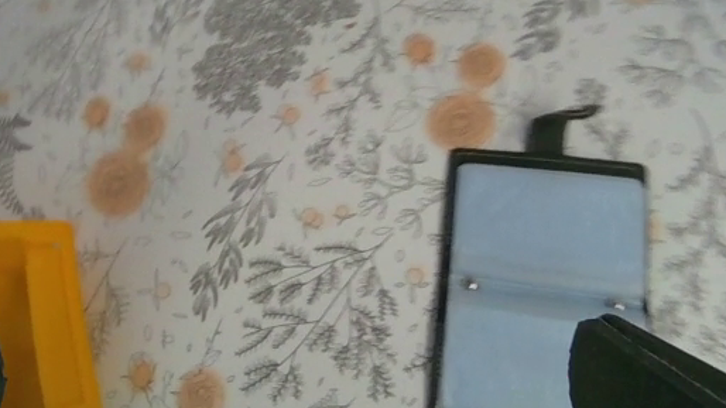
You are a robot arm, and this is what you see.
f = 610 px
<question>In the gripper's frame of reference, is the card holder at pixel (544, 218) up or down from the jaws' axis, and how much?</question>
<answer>It's 114 millimeters down.</answer>
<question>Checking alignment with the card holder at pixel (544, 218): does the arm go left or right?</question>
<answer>I'd say right.</answer>
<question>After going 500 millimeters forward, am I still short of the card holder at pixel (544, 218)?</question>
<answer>no</answer>
